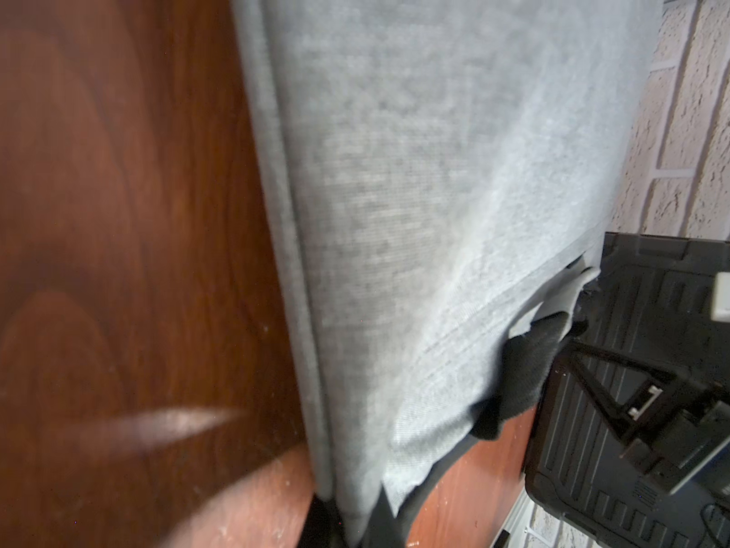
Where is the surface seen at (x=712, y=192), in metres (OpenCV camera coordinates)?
(0.492, -0.109, 0.457)

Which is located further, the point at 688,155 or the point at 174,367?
the point at 688,155

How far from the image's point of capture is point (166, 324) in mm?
65

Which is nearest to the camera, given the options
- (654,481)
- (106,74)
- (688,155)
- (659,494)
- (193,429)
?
(106,74)

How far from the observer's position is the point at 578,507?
0.400m

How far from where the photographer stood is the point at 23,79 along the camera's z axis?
1.75 inches

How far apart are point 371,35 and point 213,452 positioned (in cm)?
9.6

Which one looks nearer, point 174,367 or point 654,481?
point 174,367

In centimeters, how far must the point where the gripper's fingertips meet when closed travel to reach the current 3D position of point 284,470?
2.5

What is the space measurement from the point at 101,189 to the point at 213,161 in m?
0.021

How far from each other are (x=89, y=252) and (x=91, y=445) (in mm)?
37

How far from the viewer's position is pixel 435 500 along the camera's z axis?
0.205 m

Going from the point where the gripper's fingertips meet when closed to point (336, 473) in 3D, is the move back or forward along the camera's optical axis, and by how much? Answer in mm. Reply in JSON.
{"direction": "back", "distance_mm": 18}

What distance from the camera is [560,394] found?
0.417 m

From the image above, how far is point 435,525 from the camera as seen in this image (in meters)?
0.223

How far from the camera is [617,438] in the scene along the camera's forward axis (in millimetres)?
243

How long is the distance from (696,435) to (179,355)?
31.1 cm

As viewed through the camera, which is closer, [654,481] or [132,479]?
[132,479]

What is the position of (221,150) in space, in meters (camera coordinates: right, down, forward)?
(-0.031, -0.025, 0.066)

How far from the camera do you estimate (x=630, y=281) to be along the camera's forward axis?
1.246 ft

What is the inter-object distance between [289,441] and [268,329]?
0.130 ft

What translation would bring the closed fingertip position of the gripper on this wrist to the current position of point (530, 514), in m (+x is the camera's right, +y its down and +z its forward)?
(0.313, 0.369, 0.485)

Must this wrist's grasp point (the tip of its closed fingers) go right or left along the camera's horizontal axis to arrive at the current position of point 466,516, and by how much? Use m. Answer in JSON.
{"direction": "right", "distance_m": 0.098}

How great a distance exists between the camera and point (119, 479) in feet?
0.210

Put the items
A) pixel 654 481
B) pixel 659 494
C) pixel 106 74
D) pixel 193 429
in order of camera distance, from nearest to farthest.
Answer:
pixel 106 74 → pixel 193 429 → pixel 654 481 → pixel 659 494

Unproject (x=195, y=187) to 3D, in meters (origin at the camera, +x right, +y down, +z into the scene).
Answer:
(-0.036, -0.017, 0.064)

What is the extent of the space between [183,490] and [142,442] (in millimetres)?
19
